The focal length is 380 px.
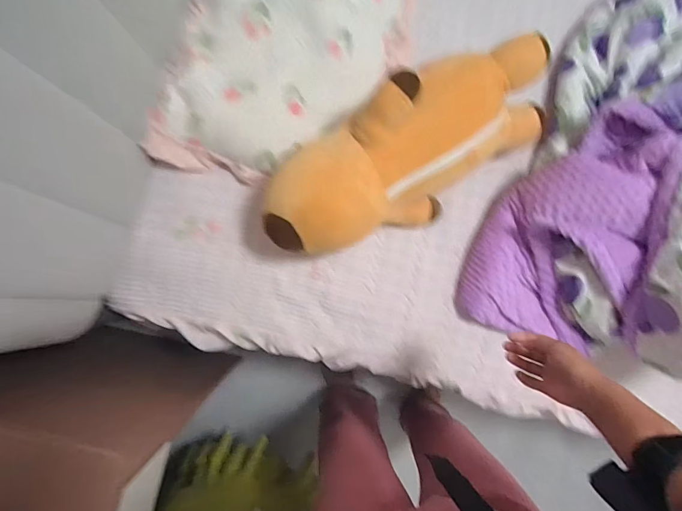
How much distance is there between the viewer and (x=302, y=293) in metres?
0.829

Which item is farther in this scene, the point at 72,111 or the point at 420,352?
the point at 420,352

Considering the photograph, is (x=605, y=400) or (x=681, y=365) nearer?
(x=605, y=400)

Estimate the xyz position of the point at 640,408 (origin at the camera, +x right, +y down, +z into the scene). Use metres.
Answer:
(0.322, 0.164, 0.411)

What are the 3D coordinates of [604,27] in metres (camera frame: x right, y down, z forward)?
(0.604, -0.522, 0.879)

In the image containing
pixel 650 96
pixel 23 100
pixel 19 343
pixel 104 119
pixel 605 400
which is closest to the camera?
pixel 605 400

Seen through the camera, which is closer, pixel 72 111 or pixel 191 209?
pixel 72 111

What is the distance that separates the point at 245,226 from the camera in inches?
32.07

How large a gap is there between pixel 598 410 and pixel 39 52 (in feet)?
2.815

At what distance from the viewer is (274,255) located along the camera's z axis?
822mm

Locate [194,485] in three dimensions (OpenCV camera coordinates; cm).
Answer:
(-33.7, 53.1, 88.5)

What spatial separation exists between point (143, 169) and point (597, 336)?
3.215 ft

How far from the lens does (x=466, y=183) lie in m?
0.854

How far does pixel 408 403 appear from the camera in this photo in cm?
110.3

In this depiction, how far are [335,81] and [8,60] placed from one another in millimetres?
534

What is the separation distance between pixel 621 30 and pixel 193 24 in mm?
937

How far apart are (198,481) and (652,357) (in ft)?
3.230

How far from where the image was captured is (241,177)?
0.789 meters

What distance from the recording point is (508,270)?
798mm

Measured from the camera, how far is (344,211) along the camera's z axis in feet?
2.186

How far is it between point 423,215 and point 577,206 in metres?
0.286

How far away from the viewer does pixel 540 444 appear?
125.6cm

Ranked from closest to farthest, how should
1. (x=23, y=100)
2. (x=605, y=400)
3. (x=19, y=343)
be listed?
(x=605, y=400), (x=23, y=100), (x=19, y=343)
